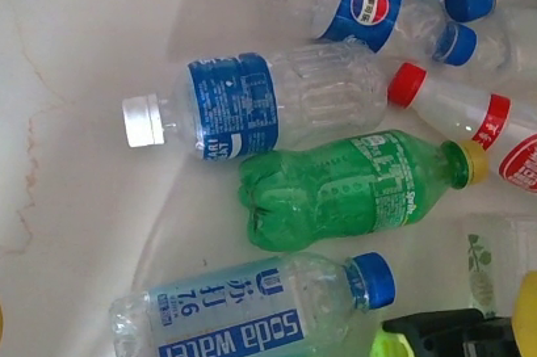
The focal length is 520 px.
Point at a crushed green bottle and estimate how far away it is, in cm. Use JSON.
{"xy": [339, 188], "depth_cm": 29.8}
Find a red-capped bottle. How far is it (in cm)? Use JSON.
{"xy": [524, 151], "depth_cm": 33.3}
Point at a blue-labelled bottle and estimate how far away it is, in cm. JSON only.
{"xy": [247, 105], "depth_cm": 29.8}
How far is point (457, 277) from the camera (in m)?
0.350
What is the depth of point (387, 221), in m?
0.304
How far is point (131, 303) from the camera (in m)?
0.275
